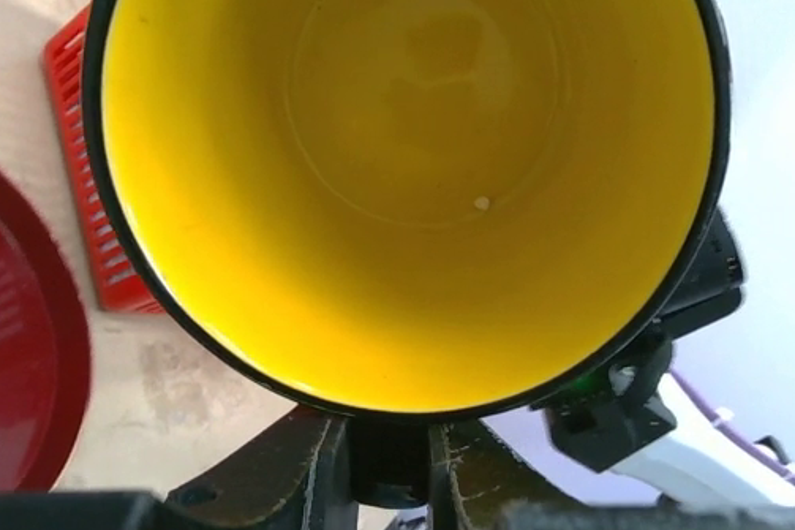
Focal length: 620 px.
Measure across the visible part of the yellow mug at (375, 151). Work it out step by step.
Real size ≈ 9.4 cm
Edge pixels: (89, 151), (726, 151)
Apparent size = 726 − 89 = 637 px
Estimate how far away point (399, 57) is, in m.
0.143
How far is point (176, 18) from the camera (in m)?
0.095
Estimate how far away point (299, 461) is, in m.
0.084
